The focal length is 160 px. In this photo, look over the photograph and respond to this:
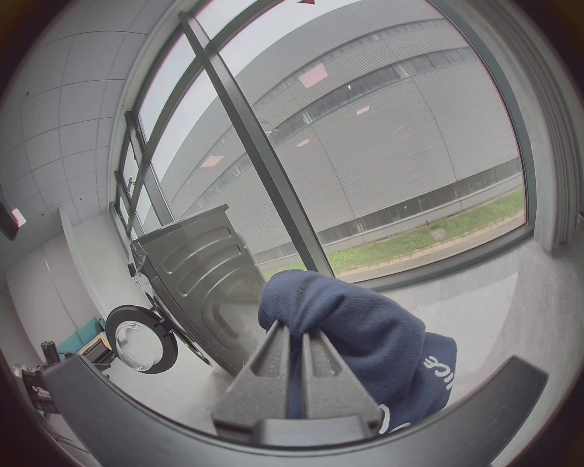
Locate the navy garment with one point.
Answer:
[359,328]

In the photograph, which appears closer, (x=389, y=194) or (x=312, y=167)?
(x=389, y=194)

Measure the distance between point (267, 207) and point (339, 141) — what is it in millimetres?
586

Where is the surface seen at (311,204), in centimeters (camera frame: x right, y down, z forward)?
(11.3, -17.2, 91.8)

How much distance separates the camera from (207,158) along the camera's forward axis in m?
1.06

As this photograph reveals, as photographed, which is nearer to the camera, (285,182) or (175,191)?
(285,182)

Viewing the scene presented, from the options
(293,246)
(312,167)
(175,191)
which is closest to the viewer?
(312,167)

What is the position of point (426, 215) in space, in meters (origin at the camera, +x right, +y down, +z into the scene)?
(0.710, -0.094, 0.680)

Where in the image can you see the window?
(395, 152)

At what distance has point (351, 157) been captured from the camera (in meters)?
0.73

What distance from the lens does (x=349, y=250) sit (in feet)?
3.06

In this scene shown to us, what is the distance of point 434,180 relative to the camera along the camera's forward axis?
60.4cm

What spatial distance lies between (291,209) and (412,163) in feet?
2.19

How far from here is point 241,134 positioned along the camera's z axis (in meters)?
0.75

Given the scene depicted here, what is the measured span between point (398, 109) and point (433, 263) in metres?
0.86

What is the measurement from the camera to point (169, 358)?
1.951 ft

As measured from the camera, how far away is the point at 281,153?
0.86 meters

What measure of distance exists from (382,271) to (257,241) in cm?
88.9

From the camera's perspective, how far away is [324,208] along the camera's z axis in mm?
897
